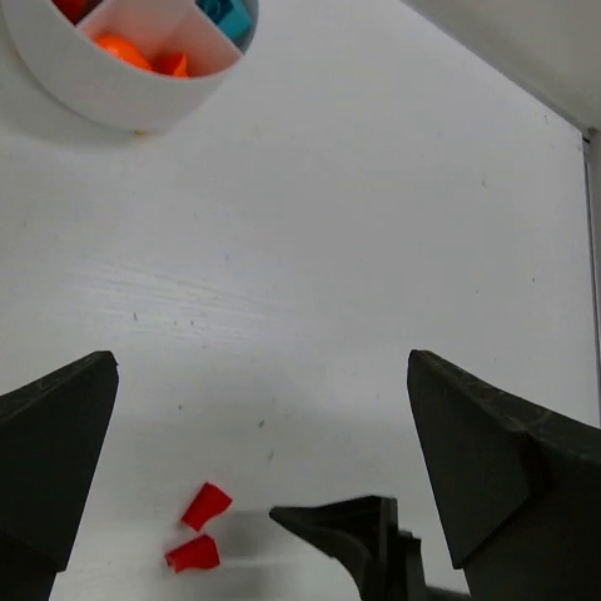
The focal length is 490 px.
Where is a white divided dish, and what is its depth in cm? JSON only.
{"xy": [117, 94], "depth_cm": 29.5}
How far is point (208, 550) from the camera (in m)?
0.345
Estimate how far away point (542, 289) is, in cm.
65.6
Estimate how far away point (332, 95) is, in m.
0.486
